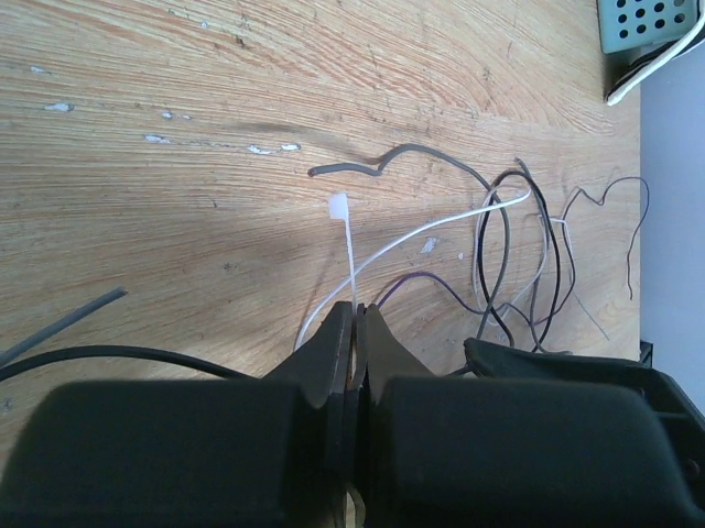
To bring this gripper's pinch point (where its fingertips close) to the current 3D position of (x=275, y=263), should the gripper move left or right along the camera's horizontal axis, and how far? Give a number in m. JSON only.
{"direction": "left", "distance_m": 0.024}

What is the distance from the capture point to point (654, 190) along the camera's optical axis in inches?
25.64

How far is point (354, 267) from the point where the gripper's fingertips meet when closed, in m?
0.056

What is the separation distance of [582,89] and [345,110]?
13.24 inches

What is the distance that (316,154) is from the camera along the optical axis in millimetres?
184

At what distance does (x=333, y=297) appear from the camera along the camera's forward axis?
0.194 meters

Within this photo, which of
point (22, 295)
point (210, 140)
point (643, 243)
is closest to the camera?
point (22, 295)

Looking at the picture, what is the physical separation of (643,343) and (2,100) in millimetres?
825

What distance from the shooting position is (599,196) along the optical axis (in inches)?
18.60

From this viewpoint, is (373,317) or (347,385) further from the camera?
(373,317)

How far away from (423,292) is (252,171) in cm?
12.3

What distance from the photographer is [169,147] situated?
13.9cm

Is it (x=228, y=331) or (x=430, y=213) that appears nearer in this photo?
(x=228, y=331)

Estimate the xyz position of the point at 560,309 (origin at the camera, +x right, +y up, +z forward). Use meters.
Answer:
(0.192, -0.041, 0.399)

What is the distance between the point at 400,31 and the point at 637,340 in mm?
610

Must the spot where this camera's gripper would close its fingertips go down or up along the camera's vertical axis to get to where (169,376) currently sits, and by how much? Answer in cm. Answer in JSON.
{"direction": "down", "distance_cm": 1.9}

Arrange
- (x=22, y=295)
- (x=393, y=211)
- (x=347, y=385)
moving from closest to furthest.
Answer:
(x=347, y=385) < (x=22, y=295) < (x=393, y=211)

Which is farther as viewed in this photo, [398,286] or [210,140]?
[398,286]

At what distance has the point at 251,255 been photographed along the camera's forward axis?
0.535ft

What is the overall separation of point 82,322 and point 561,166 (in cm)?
38.9

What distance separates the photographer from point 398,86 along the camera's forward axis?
0.724ft

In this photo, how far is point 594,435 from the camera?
3.1cm

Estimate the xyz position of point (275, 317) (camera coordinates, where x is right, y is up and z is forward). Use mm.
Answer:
(-31, -21, 172)

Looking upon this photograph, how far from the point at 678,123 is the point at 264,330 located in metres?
0.712

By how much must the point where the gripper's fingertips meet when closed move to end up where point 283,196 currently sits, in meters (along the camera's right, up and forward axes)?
(-0.022, 0.045, 0.023)

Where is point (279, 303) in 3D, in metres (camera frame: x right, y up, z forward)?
(-0.030, -0.015, 0.173)

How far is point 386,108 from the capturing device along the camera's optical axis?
0.703ft
